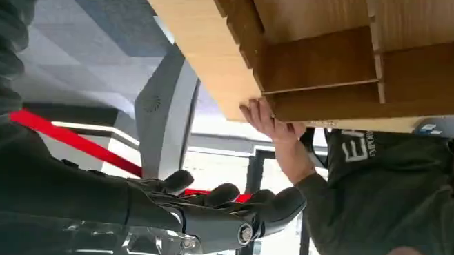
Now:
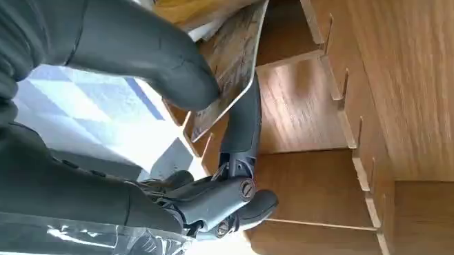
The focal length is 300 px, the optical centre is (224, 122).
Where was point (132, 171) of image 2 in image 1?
[109, 113]
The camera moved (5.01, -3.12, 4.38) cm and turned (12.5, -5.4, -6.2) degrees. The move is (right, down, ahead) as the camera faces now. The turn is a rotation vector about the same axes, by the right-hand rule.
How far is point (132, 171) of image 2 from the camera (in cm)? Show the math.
Match in image 1: (109, 113)
Lens distortion: small
With the camera's turn undone = (109, 113) rotated by (-12.5, 5.4, 6.2) degrees = (137, 168)
Parallax in x = 137 - 132 = 5 px, too small to triangulate
Estimated depth ≈ 328.5 cm
